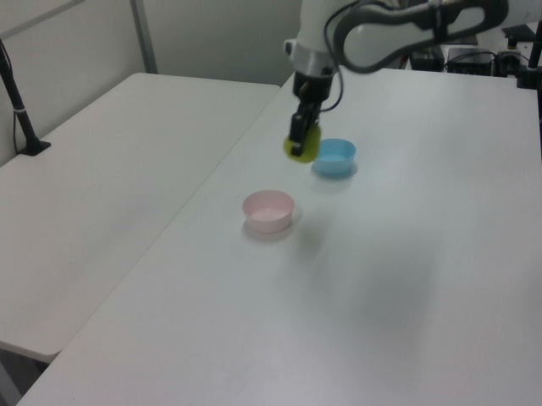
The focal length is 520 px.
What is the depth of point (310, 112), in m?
1.009
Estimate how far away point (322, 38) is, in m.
0.904
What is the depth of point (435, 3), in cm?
77.8
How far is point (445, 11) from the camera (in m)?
0.768
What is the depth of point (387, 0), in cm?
87.1
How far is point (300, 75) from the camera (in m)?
0.969
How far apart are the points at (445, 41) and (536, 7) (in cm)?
13.8
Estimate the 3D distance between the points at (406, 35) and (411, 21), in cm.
2.0
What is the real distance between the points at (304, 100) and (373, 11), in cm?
22.6
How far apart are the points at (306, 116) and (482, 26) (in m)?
0.349
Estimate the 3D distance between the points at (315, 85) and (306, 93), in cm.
2.5
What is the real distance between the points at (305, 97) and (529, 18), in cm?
39.0
